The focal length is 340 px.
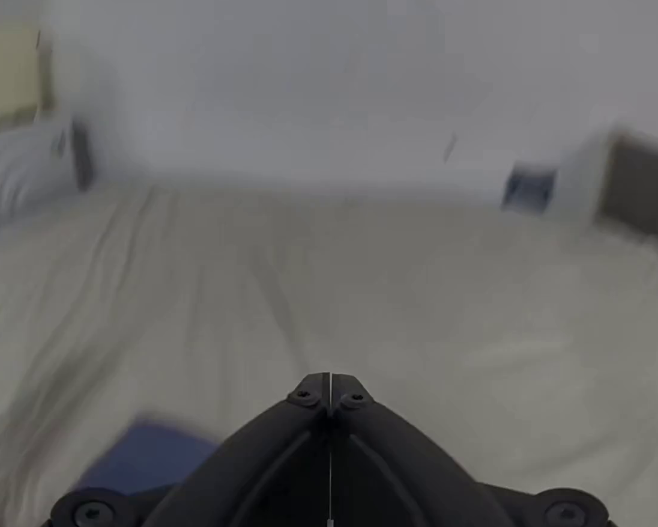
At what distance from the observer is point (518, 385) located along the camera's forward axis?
0.37 meters

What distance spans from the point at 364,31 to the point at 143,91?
3.021 feet

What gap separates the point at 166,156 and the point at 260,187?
63.3cm

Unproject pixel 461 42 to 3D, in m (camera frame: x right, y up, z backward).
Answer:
(0.421, 0.678, -0.863)

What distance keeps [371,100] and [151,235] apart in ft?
2.58

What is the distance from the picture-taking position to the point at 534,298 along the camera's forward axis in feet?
1.64

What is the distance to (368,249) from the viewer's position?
645 millimetres

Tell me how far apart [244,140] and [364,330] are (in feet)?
3.20

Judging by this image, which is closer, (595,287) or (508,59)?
(595,287)

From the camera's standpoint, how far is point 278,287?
1.767 ft

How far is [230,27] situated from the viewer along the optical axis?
3.193 ft

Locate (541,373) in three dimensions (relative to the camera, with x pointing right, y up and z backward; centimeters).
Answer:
(27.2, -14.8, -37.5)

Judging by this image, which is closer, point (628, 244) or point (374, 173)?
point (628, 244)

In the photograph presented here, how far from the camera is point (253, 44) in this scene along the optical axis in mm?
994

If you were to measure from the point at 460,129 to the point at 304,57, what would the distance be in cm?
57.2

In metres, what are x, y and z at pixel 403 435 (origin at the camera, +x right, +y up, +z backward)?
(0.018, -0.042, -0.076)

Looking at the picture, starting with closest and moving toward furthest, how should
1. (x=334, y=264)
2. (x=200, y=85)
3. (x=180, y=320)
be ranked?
(x=180, y=320) < (x=334, y=264) < (x=200, y=85)

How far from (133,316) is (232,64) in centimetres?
97.6

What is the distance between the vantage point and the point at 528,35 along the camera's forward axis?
793 mm

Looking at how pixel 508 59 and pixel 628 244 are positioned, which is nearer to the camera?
pixel 628 244

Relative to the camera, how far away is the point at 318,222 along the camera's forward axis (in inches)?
29.13

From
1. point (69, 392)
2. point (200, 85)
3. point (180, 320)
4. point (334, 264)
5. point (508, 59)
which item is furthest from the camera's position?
point (200, 85)

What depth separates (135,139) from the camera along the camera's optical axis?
1.28 meters
